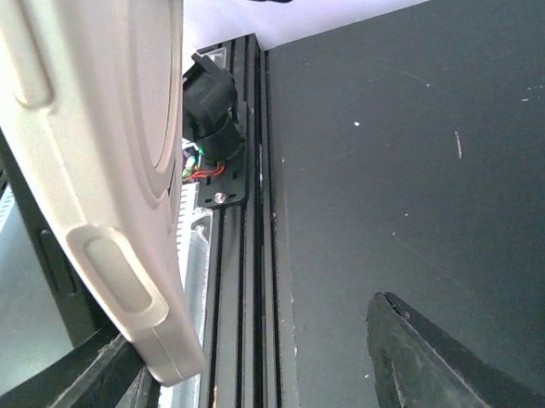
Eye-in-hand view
Query: sideways move needed to align with the white case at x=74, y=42? Reply in plain English.
Result: From here, 2.6 cm to the left.
Query: Looking through the gripper camera, what's the vertical distance between the gripper's aim line and the white case? Reply in plain English.
Result: A correction of 6.8 cm up.
